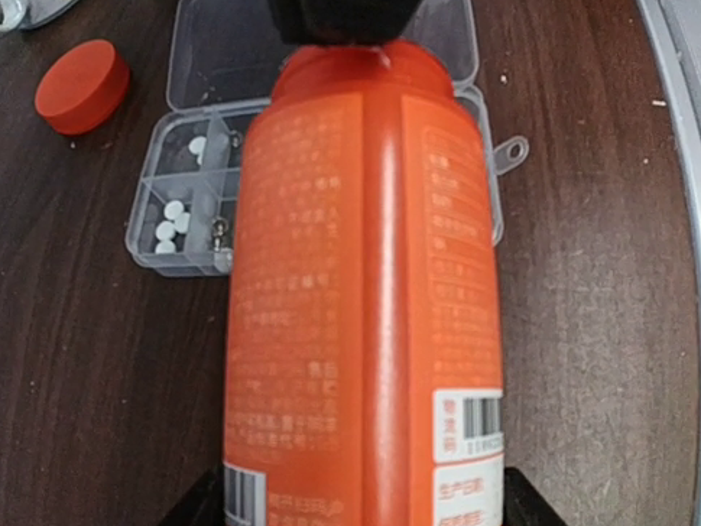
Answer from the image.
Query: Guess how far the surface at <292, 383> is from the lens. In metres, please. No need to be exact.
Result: 0.07 meters
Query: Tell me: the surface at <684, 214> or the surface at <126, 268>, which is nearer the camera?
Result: the surface at <684, 214>
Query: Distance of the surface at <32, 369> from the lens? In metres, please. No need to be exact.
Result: 0.17 meters
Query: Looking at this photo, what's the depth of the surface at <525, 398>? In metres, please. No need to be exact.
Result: 0.14 meters
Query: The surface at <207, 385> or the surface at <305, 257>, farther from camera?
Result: the surface at <207, 385>
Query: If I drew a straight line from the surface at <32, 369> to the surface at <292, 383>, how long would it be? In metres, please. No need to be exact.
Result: 0.16 meters
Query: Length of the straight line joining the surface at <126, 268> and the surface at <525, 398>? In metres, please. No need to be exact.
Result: 0.15 meters
